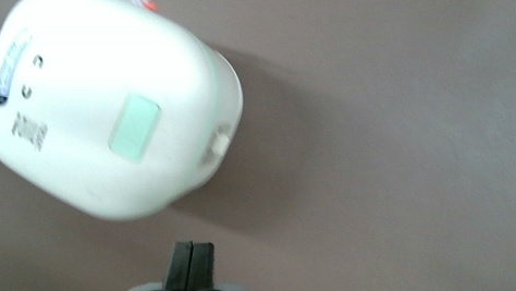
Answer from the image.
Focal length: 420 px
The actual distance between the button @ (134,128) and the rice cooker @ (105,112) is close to 2.4 centimeters.
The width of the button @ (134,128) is 2.7 centimeters.
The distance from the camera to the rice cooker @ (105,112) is 29.9 centimeters.
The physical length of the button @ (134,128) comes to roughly 4.6 centimeters.
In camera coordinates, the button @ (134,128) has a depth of 29.6 centimeters.
